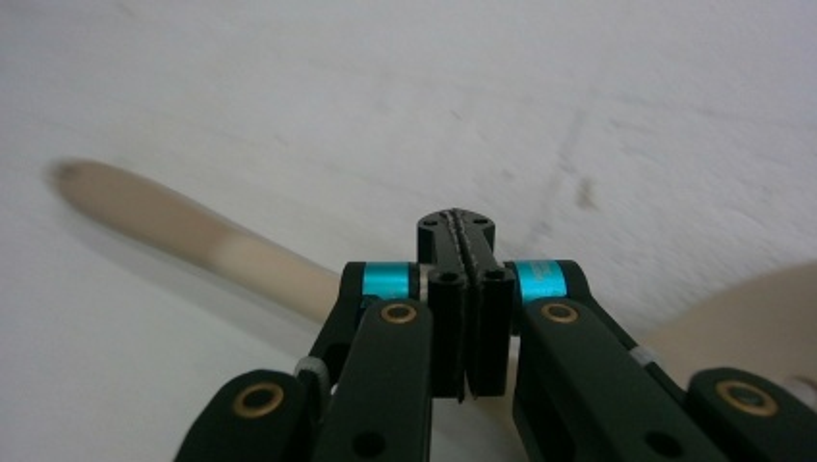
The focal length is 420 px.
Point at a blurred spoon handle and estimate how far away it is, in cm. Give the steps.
Position in the image: (182, 235)
Endpoints: (182, 257), (206, 206)
Span in pixels = sqrt((206 - 182)^2 + (257 - 206)^2) = 56 px
True span ≈ 2.1 cm
Depth = focal length * true span / span in pixels = 420 * 2.1 / 56 = 15.8 cm
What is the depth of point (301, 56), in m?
0.190
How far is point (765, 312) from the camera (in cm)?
8.7
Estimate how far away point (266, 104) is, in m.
0.181
